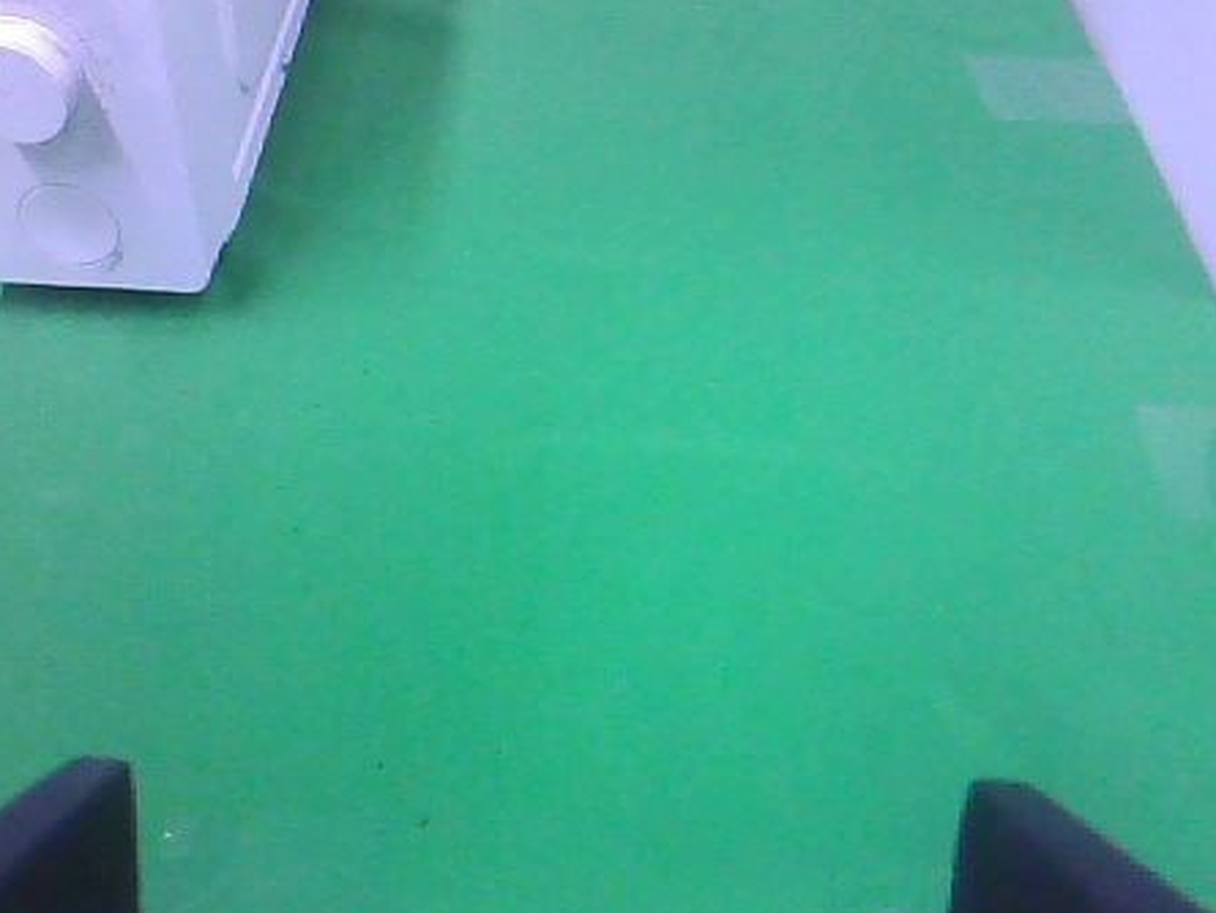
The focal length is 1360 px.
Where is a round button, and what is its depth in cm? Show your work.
Location: (64, 217)
Edge pixels: (23, 224), (118, 224)
Apparent span = 118 − 23 = 95 px
Real span ≈ 3.4 cm
Distance = focal length × real span / apparent span = 1360 × 3.4 / 95 = 48.7 cm
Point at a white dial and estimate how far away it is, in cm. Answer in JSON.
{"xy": [17, 77], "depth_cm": 43.1}
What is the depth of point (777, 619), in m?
0.448
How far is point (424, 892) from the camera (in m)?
0.381
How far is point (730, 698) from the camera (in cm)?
42.7
